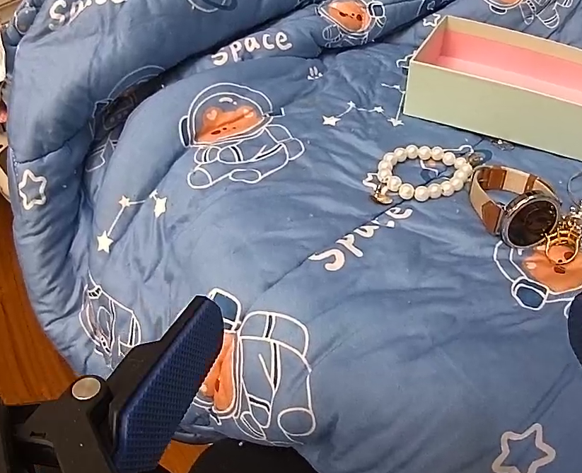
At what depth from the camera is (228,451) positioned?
0.224 metres

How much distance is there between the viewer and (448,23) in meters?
0.396

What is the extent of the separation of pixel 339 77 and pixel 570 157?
213 millimetres

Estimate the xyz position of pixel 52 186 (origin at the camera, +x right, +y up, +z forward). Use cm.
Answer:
(-18.4, 3.0, 29.3)

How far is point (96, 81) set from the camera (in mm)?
285

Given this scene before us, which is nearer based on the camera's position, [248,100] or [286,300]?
[286,300]

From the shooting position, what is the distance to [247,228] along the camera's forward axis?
23.9cm

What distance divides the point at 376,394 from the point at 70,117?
27.4 cm

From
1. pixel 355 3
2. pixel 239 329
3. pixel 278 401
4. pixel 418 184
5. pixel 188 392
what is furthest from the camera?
pixel 355 3

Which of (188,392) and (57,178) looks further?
(57,178)

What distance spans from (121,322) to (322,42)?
0.306 m

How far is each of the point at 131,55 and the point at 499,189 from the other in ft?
0.941

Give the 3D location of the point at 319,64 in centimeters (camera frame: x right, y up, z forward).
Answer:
(2.3, 16.1, 38.7)

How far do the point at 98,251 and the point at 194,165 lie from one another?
0.090m

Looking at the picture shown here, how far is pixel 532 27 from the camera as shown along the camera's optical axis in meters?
0.402

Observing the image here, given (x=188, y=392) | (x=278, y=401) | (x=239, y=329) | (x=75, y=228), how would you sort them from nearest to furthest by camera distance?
(x=188, y=392) < (x=278, y=401) < (x=239, y=329) < (x=75, y=228)

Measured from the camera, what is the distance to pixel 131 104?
13.43 inches

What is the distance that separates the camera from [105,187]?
286 millimetres

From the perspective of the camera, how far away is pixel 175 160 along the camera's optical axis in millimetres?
292

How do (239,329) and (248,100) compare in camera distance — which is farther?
(248,100)

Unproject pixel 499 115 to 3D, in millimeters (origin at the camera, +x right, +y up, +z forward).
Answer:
(159, 92, 297)

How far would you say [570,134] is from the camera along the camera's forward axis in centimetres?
27.5

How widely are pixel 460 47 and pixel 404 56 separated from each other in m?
0.066
